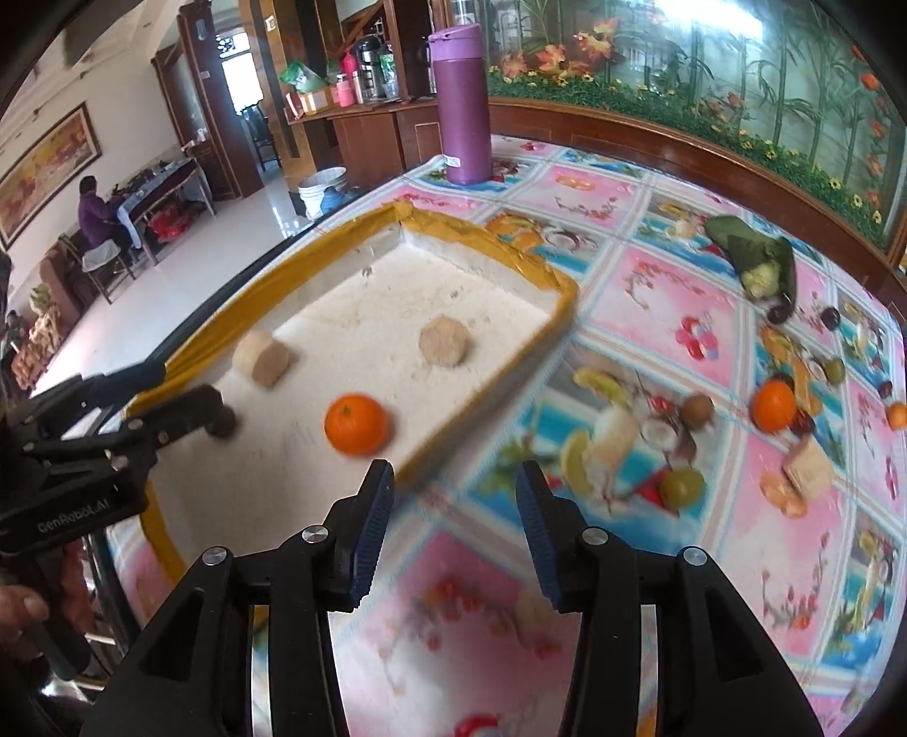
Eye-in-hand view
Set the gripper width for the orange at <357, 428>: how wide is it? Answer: about 0.035 metres
